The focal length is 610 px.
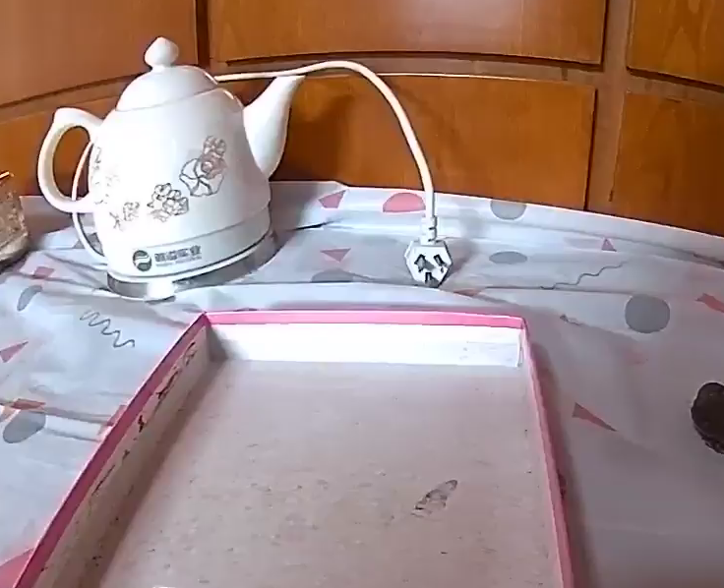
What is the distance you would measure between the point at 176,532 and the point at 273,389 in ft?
0.349

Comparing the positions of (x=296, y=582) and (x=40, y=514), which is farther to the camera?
(x=40, y=514)

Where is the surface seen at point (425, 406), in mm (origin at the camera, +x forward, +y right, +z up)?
(298, 32, -56)

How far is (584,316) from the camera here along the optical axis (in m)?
0.378

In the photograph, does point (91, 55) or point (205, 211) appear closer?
point (205, 211)

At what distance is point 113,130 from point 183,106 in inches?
2.30

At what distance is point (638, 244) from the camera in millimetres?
491

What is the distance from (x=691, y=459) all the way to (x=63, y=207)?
502 millimetres

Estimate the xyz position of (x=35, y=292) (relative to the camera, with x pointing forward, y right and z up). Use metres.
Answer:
(0.477, -0.286, 0.014)

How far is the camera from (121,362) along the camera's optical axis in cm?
36.5

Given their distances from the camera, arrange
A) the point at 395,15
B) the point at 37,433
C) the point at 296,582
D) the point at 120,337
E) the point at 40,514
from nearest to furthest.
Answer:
the point at 296,582 < the point at 40,514 < the point at 37,433 < the point at 120,337 < the point at 395,15

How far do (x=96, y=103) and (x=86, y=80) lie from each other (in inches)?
1.30

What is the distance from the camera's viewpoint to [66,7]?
1.919ft

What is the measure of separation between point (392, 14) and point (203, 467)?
16.36 inches

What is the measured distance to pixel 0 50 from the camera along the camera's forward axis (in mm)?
631

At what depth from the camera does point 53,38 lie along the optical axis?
23.83 inches

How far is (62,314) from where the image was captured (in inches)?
16.99

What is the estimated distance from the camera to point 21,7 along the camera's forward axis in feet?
1.962

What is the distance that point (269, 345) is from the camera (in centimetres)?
34.8

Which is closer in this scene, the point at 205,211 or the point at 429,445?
the point at 429,445

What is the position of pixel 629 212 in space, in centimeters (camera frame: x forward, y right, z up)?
(50.9, 23.7, 8.1)

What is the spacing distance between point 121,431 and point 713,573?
0.862 feet

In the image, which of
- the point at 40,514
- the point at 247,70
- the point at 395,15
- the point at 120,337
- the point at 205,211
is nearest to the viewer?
the point at 40,514
